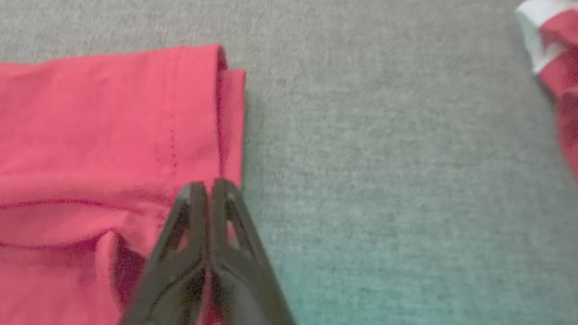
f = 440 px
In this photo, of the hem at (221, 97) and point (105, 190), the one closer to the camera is point (105, 190).
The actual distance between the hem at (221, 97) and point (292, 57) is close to 34 millimetres.
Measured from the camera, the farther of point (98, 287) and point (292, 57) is point (292, 57).
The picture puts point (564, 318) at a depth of 117 millimetres.
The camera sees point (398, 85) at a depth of 150 millimetres.
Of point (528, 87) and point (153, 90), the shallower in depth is point (153, 90).
